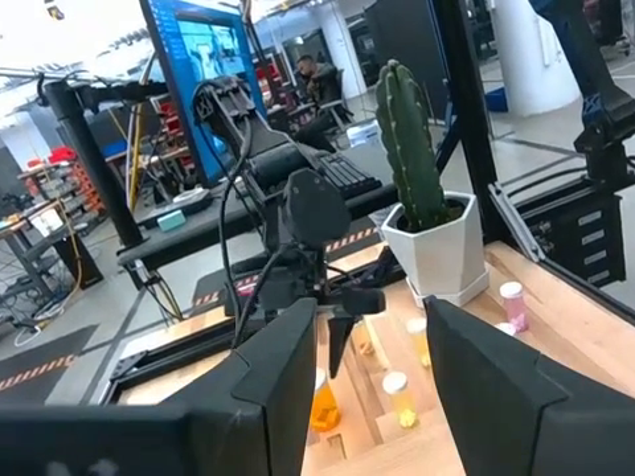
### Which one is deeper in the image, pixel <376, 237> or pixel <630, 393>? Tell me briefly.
Pixel <376, 237>.

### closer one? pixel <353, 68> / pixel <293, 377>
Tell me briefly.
Should be pixel <293, 377>.

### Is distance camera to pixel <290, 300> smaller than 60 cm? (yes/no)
Yes

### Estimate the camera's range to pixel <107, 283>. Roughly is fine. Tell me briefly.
Pixel <107, 283> sits about 408 cm away.

